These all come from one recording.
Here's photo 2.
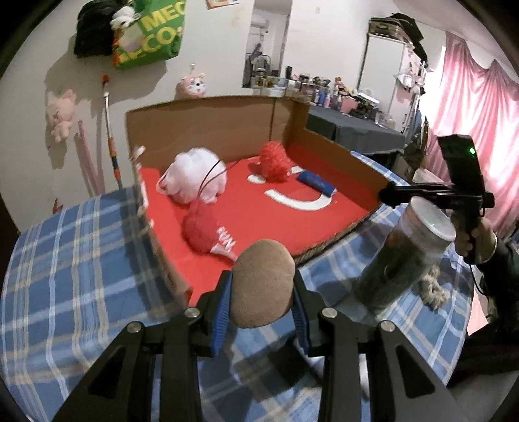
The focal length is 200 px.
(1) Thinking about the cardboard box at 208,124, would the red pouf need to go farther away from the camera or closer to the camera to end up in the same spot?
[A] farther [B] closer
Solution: A
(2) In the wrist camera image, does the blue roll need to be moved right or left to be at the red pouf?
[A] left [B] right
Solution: A
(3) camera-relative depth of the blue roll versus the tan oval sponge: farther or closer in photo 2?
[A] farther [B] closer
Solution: A
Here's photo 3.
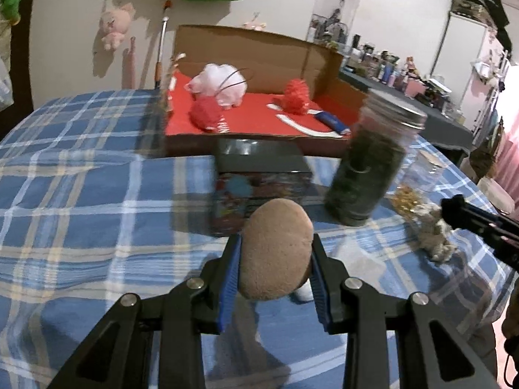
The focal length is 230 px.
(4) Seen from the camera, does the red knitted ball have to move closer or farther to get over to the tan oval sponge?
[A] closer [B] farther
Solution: A
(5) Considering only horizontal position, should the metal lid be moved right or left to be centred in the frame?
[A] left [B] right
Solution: A
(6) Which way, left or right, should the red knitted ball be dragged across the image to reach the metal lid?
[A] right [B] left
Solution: A
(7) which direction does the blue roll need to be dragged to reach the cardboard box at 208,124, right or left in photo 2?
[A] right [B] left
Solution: B
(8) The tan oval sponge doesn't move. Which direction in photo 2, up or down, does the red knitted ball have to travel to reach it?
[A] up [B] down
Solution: B
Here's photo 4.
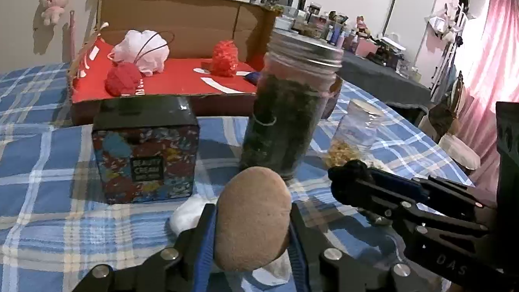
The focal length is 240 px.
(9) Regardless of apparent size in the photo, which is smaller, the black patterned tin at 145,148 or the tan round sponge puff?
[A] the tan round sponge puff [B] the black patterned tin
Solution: A
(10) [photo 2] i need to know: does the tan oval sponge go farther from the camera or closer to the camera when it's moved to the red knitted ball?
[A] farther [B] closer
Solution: A
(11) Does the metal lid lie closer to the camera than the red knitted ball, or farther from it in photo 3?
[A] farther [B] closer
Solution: B
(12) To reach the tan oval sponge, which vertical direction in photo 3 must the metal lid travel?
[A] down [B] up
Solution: A
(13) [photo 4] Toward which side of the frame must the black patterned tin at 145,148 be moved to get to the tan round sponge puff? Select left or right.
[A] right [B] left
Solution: A
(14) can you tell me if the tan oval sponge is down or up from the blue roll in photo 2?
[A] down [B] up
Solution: A
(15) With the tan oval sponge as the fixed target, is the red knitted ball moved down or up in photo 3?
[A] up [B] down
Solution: B
